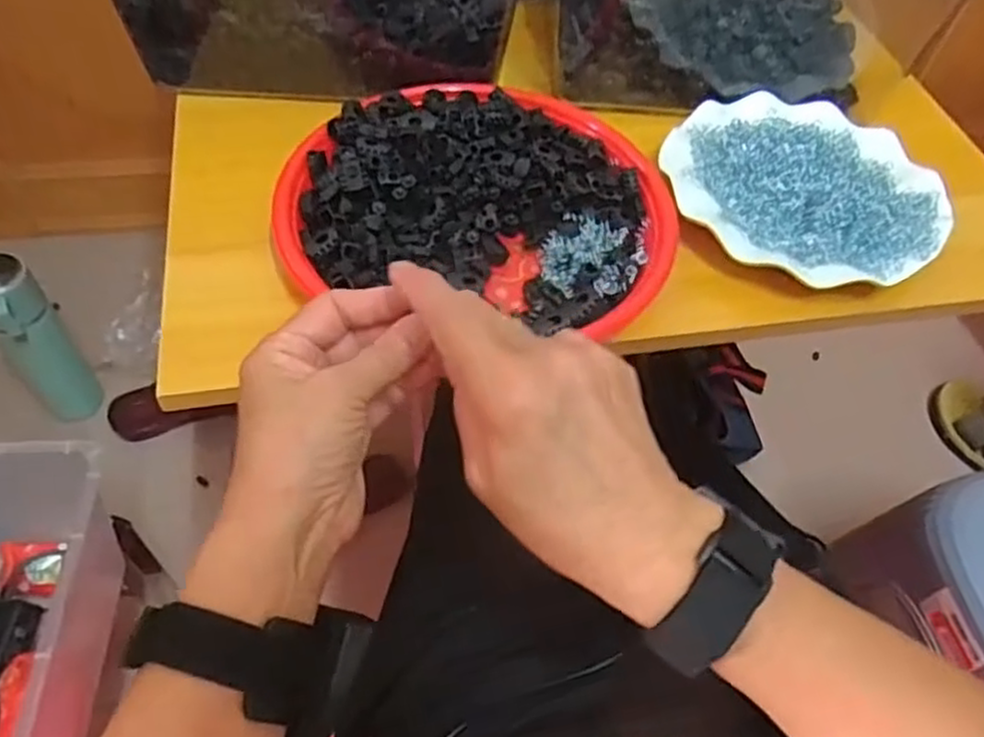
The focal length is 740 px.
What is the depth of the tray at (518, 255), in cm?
46.7
